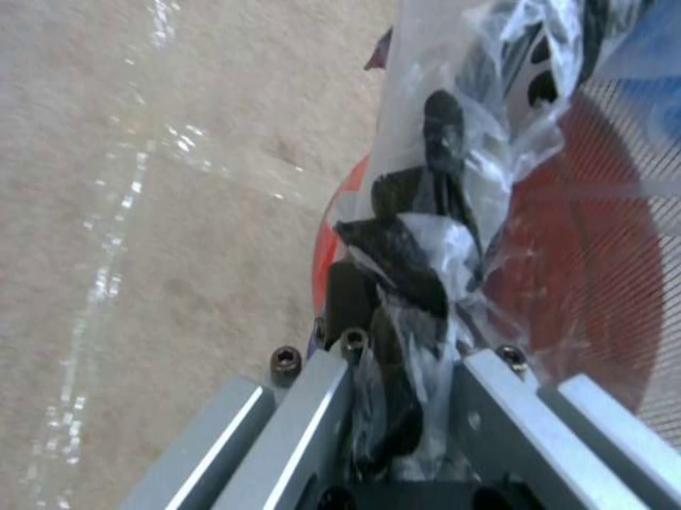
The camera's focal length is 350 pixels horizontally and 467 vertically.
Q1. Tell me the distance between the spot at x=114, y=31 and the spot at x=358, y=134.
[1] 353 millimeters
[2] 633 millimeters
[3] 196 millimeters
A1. [1]

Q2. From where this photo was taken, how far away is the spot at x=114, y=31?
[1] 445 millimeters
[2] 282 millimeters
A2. [1]

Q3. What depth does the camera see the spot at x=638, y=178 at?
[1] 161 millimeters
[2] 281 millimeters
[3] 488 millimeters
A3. [1]

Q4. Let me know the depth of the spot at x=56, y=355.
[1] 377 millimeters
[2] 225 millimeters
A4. [1]

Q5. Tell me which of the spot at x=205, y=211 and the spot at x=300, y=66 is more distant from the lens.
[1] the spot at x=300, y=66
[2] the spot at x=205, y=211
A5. [1]

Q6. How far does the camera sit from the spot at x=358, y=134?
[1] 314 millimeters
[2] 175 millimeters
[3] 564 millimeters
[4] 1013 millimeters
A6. [3]

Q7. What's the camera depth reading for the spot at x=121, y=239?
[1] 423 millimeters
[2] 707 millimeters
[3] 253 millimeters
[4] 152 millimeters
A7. [1]

